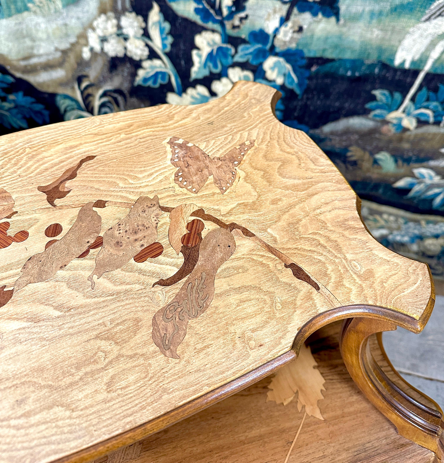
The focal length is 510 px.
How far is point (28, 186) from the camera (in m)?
0.515
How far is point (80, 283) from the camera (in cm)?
44.7
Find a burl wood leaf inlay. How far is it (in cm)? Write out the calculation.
Position in the image: (193, 293)
Edges: (160, 351), (228, 231)
Apparent span = sqrt((228 - 160)^2 + (351 - 231)^2) = 138 px
Actual span ≈ 12.0 cm
Depth = focal length * actual span / apparent span = 510 * 12.0 / 138 = 44.3 cm
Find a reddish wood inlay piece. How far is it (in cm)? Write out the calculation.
Position in the image: (61, 183)
Edges: (46, 198), (95, 156)
Apparent span = sqrt((95 - 46)^2 + (198 - 156)^2) = 65 px
Actual span ≈ 6.5 cm
Depth = focal length * actual span / apparent span = 510 * 6.5 / 65 = 51.0 cm
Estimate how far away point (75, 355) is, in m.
0.409
